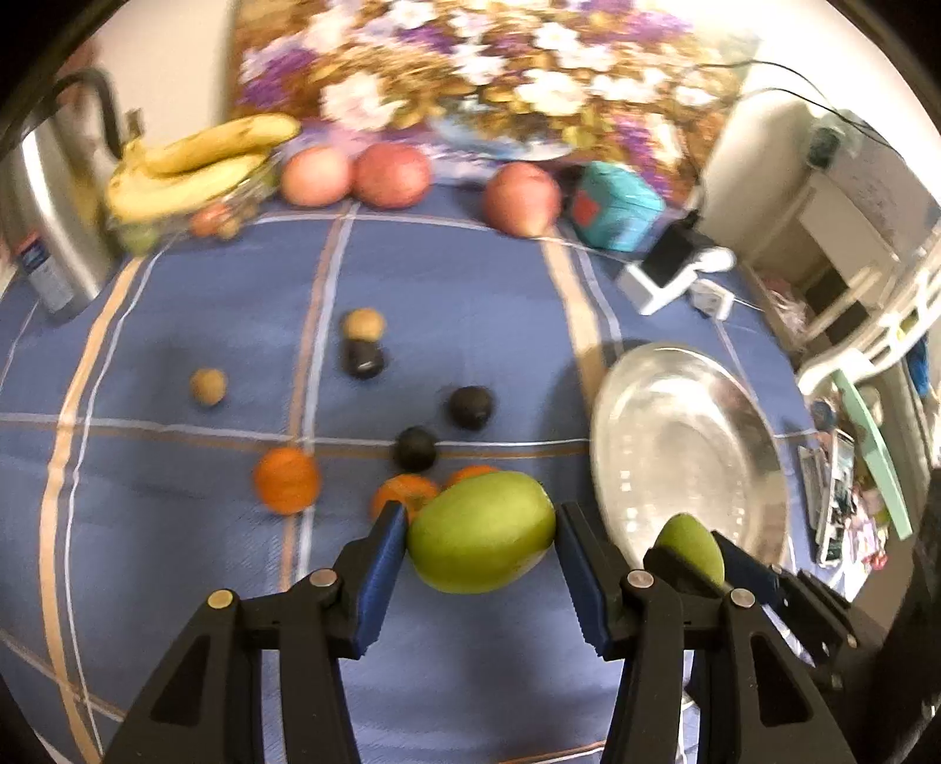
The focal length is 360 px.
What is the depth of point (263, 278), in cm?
24.0
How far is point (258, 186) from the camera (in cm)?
23.2
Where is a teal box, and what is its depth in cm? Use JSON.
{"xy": [618, 203], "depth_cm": 30.6}
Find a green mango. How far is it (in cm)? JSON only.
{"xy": [481, 532], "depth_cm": 10.4}
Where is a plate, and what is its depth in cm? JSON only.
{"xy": [686, 435], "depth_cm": 27.6}
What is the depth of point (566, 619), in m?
0.189
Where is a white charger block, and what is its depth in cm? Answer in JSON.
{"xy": [646, 293], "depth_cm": 31.8}
